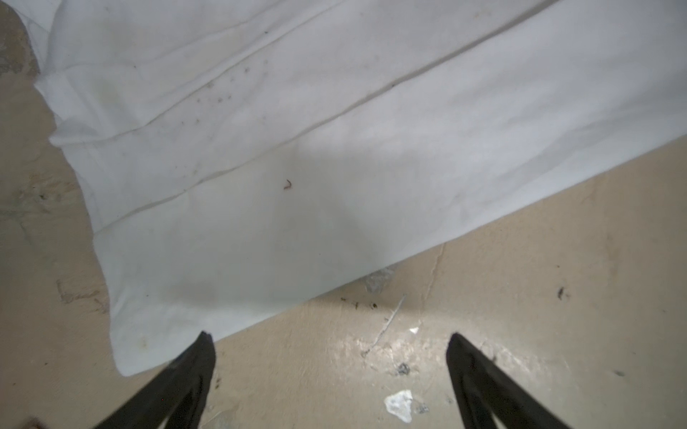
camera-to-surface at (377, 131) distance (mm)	138
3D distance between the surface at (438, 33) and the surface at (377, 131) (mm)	60
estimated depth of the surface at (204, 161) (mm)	152
